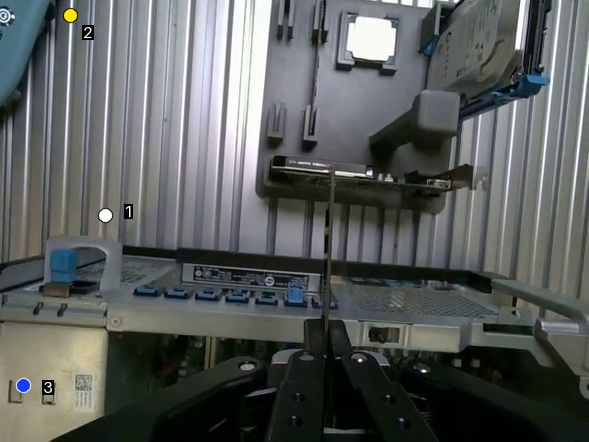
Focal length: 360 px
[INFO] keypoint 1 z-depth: 0.38 metres
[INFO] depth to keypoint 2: 0.37 metres
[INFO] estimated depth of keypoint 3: 0.22 metres
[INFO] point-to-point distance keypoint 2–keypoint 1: 0.21 metres
